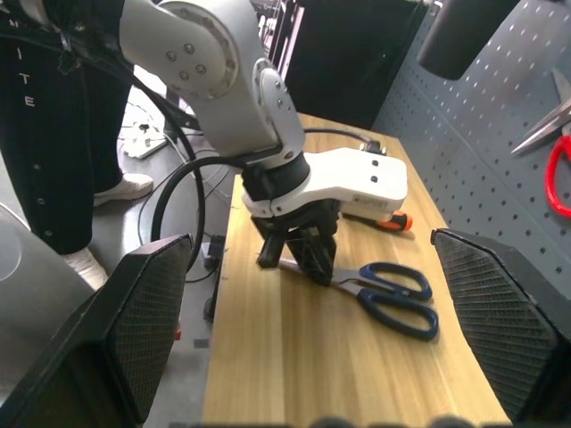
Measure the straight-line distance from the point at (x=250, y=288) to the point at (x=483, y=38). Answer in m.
Approximately 0.369 m.
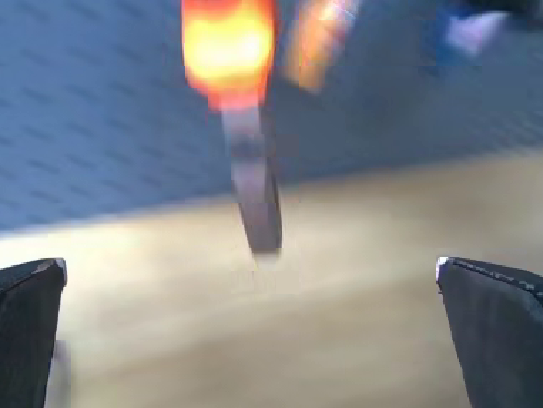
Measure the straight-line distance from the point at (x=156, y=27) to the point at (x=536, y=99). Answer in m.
Approximately 0.379 m.
